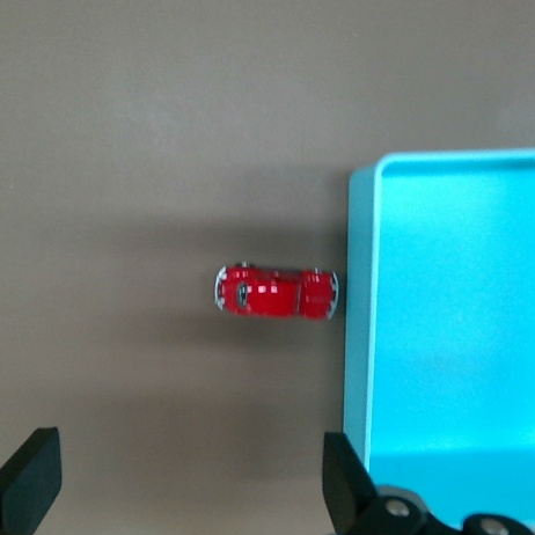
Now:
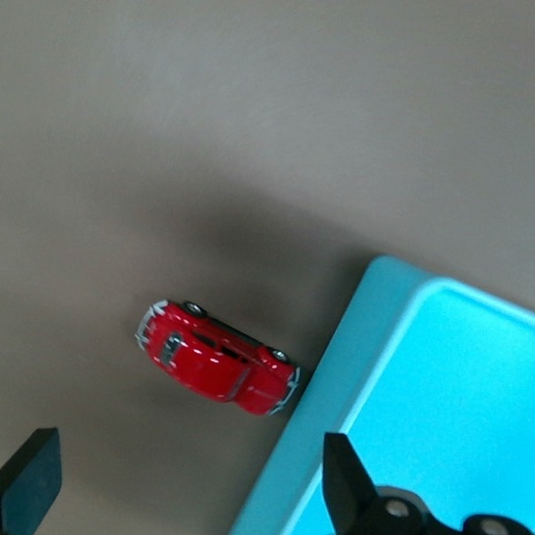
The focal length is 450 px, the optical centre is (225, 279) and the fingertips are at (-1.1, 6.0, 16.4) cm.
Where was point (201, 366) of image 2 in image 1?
[267, 299]
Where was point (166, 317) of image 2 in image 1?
[229, 278]
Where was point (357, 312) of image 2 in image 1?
[354, 218]
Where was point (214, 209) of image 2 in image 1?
[228, 193]
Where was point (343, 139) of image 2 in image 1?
[292, 107]
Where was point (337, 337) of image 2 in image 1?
[350, 243]
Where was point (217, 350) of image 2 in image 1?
[273, 284]
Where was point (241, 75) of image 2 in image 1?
[208, 98]
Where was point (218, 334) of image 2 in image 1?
[269, 273]
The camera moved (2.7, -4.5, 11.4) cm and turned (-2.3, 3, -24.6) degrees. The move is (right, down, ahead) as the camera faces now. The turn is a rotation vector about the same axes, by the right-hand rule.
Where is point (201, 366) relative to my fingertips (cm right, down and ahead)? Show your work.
Same point in image 1: (267, 299)
Lens distortion: small
Without the rotation = (267, 299) rotated by (2.3, -3, 24.6) degrees = (236, 292)
Parallax in y = 292 - 366 = -74 px
Pixels from centre = 292 - 279 = 13 px
Depth = (focal length × move down - pixels from centre × move ahead) / parallax = (450 × (-4.5) - 13 × 11.4) / (-74) = (-2025 - 148.2) / (-74) = -2173.2 / (-74) = 29.4 cm
Right of the camera = (x - centre x) × depth / focal length = (201 - 225) × 29.4 / 450 = -1.6 cm
Down from the camera = (y - centre y) × depth / focal length = (366 - 279) × 29.4 / 450 = 5.7 cm
Offset = (right, down, depth) - fingertips = (-1.6, 5.7, 29.4) - (-1.1, 6.0, 16.4) = (-0.5, -0.3, 13.0) cm
Would the fingertips close on that exact spot? no
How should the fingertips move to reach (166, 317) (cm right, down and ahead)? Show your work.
Same point in image 1: (229, 278)
Lens distortion: small
Without the rotation = (229, 278) rotated by (2.3, -3, 24.6) degrees = (210, 257)
Parallax in y = 257 - 317 = -60 px
Pixels from centre = 257 - 279 = -22 px
Depth = (focal length × move down - pixels from centre × move ahead) / parallax = (450 × (-4.5) - (-22) × 11.4) / (-60) = (-2025 - (-250.8)) / (-60) = -1774.2 / (-60) = 29.6 cm
Right of the camera = (x - centre x) × depth / focal length = (166 - 225) × 29.6 / 450 = -3.9 cm
Down from the camera = (y - centre y) × depth / focal length = (317 - 279) × 29.6 / 450 = 2.5 cm
Offset = (right, down, depth) - fingertips = (-3.9, 2.5, 29.6) - (-1.1, 6.0, 16.4) = (-2.8, -3.5, 13.2) cm
Would the fingertips close on that exact spot? no
